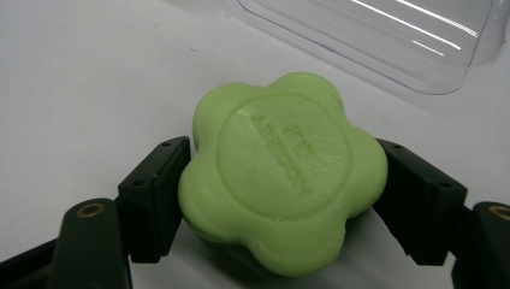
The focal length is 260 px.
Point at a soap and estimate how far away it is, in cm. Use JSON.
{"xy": [283, 175], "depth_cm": 6.3}
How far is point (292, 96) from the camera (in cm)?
6.9
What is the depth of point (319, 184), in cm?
6.2
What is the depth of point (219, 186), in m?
0.062
